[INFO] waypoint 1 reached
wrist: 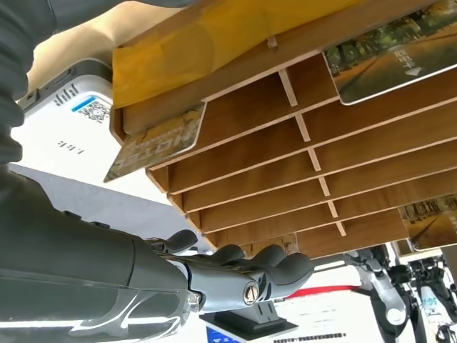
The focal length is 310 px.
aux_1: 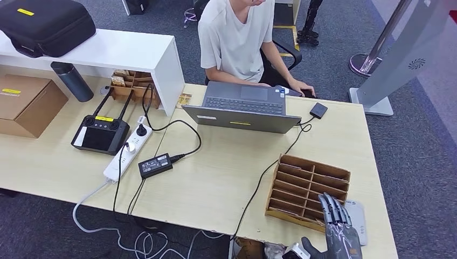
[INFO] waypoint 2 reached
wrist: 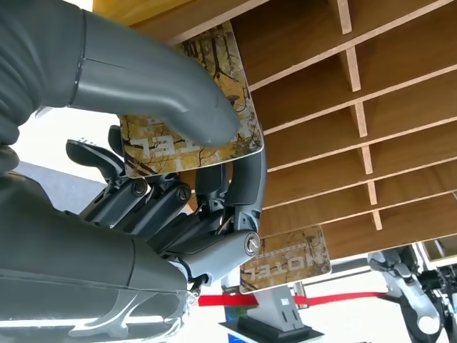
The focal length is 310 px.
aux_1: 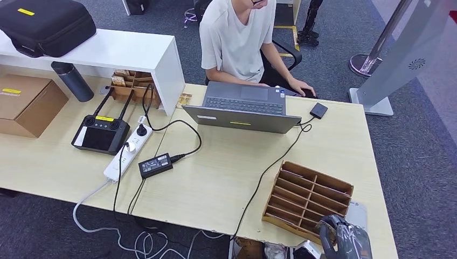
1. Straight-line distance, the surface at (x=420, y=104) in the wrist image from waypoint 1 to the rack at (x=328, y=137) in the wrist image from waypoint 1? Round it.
5 cm.
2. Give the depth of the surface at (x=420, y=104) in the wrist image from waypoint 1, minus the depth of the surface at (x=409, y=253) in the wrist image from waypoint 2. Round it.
-169 cm.
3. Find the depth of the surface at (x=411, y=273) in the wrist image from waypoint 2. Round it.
170 cm.
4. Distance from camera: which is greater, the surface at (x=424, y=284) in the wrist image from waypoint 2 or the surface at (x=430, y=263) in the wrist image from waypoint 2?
The surface at (x=430, y=263) in the wrist image from waypoint 2.
